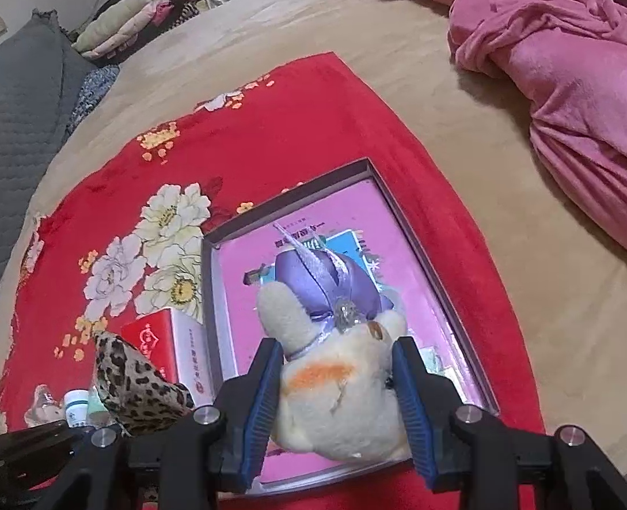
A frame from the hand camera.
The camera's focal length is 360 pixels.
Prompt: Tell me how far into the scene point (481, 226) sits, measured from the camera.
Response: 333 mm

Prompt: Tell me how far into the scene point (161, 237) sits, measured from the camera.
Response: 506 mm

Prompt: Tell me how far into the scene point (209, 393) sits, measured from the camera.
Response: 300 mm

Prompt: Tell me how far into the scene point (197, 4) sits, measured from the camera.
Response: 1677 mm

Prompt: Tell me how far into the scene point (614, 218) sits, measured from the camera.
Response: 243 mm

